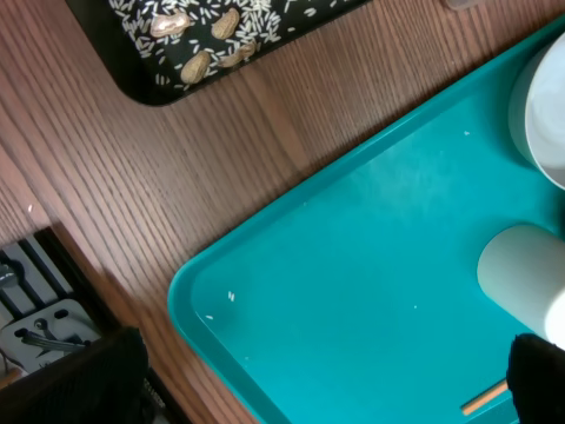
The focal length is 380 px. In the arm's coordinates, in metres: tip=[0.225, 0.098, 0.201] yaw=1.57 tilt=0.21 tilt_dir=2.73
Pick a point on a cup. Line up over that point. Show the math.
Cup: pixel (540, 280)
Where the gripper would land: (306, 186)
Offset right in the image: about 0.157 m
Offset up in the image: about -0.054 m
Image right, in the arm's axes = (cos(yaw), sin(yaw)) = (cos(1.57), sin(1.57)) = (0.001, 1.000)
Image up, in the arm's axes = (-sin(yaw), cos(yaw)) = (-1.000, 0.001)
Move = offset right * image right + offset up * image up = 0.157 * (0.001, 1.000) + (-0.054) * (-1.000, 0.001) = (0.054, 0.157) m
Goal = tip + move = (0.225, 0.098) + (0.054, 0.157) = (0.279, 0.255) m
Length of the move = sqrt(0.054^2 + 0.157^2) = 0.166 m
Lined up before moving (within 0.02 m)? 0.166 >= 0.02, so no
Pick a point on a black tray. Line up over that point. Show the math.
Black tray: pixel (147, 77)
Where the gripper would land: (306, 186)
Offset right in the image: about -0.109 m
Offset up in the image: about 0.077 m
Image right, in the arm's axes = (cos(yaw), sin(yaw)) = (cos(1.57), sin(1.57)) = (0.001, 1.000)
Image up, in the arm's axes = (-sin(yaw), cos(yaw)) = (-1.000, 0.001)
Move = offset right * image right + offset up * image up = -0.109 * (0.001, 1.000) + 0.077 * (-1.000, 0.001) = (-0.077, -0.109) m
Goal = tip + move = (0.225, 0.098) + (-0.077, -0.109) = (0.148, -0.011) m
Length of the move = sqrt((-0.077)^2 + (-0.109)^2) = 0.133 m
Lined up before moving (within 0.02 m)? 0.133 >= 0.02, so no
